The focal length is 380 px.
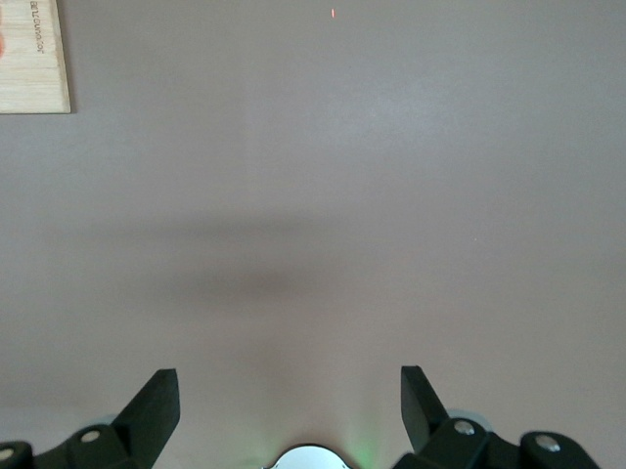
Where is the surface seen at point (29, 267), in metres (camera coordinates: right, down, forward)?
(-0.497, 0.054, 0.653)

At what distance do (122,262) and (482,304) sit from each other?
0.617 meters

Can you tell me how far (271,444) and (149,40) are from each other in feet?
2.382

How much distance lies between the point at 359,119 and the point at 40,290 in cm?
62.3

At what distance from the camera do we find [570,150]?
58.0 centimetres

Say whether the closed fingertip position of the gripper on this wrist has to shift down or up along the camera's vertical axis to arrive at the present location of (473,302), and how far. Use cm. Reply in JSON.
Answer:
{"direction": "down", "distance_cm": 5.3}

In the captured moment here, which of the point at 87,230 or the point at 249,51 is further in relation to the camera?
the point at 87,230

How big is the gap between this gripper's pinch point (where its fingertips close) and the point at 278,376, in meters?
0.555

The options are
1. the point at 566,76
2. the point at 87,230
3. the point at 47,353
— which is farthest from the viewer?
the point at 47,353

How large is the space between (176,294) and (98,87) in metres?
0.355

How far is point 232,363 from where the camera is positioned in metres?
0.679

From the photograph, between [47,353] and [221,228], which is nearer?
[221,228]

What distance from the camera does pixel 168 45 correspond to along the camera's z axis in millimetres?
569

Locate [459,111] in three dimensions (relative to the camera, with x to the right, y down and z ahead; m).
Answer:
(0.219, -0.189, 0.574)

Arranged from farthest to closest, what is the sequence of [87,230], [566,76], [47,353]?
[47,353]
[87,230]
[566,76]

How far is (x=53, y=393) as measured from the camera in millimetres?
704

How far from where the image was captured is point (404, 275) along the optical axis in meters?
0.632

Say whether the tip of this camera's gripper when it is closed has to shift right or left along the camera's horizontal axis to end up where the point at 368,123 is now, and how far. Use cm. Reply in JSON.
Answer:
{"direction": "right", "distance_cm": 9.2}

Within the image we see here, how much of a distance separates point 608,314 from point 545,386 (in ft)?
0.539

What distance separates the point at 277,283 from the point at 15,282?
464mm

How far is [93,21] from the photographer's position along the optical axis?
1.858ft

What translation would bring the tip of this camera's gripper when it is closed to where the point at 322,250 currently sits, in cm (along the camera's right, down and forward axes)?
(2.2, -3.6, 46.4)

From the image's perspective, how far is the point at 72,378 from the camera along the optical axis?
69.6 centimetres

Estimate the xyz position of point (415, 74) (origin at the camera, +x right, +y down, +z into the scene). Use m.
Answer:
(0.150, -0.242, 0.565)

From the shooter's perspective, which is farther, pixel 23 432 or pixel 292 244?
pixel 23 432

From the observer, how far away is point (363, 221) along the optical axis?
615 millimetres

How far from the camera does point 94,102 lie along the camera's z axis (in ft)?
1.937
